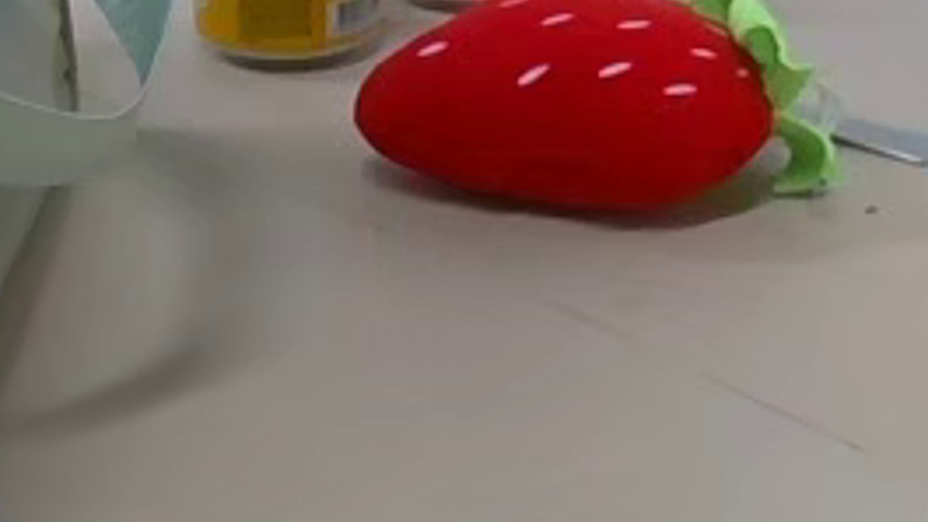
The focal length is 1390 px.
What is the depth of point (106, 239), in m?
0.343
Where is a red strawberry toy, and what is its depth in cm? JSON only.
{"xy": [576, 92], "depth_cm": 33.9}
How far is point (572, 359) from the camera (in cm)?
29.3
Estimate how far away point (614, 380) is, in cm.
28.6
